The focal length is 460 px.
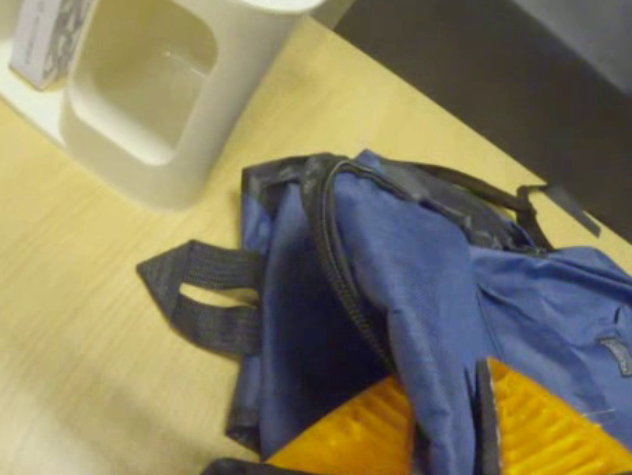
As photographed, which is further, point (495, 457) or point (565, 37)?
point (565, 37)

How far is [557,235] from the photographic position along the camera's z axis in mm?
515

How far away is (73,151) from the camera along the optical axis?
0.232 m

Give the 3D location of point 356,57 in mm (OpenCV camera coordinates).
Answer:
(44, -269, 568)

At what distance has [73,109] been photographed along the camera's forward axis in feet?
0.691

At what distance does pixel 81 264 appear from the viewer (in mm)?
203

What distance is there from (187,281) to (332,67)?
38.5cm

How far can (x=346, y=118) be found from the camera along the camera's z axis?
43.7 centimetres

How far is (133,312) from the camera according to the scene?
203 millimetres

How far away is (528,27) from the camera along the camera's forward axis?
1.567 ft

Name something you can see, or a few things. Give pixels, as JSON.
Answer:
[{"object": "blue schoolbag", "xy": [406, 288]}, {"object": "bookshelf", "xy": [183, 23]}]

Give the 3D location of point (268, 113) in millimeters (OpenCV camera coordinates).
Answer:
(-43, -115, 371)

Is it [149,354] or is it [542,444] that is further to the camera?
[149,354]

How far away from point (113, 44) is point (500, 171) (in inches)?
19.41

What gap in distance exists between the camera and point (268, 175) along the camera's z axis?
0.865ft

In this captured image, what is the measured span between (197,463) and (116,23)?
0.230 meters

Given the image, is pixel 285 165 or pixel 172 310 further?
pixel 285 165

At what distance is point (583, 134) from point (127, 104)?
1.867ft
